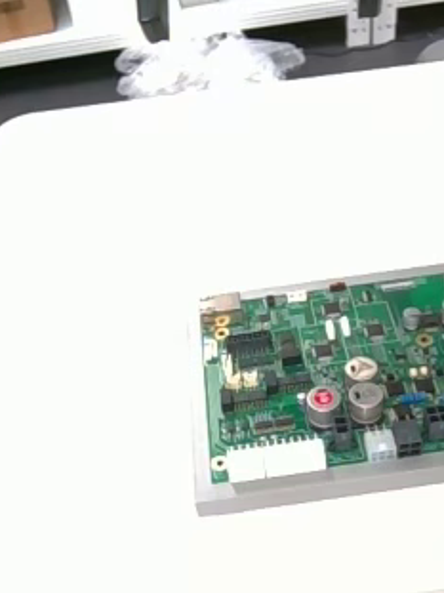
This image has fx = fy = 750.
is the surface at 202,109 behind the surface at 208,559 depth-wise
Yes.
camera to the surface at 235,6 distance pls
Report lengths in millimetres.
2533
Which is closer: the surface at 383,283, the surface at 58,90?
surface at 383,283
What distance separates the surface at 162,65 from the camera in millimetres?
2306
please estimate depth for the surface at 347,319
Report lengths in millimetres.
473
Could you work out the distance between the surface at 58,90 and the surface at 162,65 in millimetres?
357
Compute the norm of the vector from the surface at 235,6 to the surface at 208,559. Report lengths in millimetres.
2305
